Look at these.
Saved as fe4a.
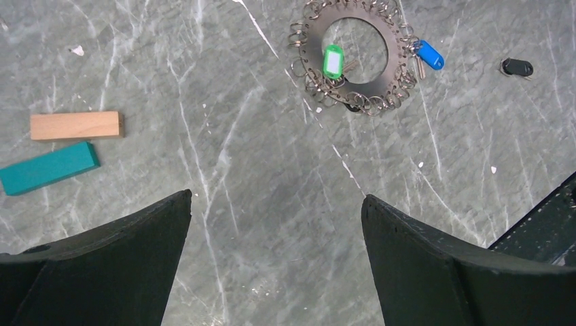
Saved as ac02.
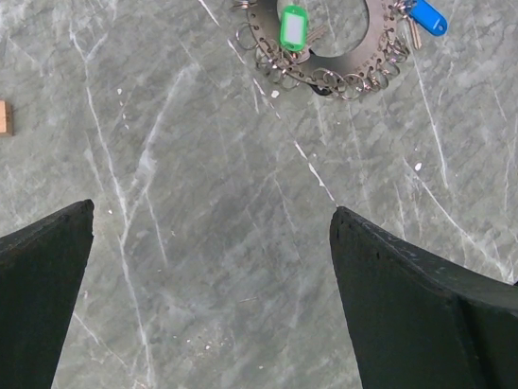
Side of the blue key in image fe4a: right.
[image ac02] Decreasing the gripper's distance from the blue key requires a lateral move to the right.
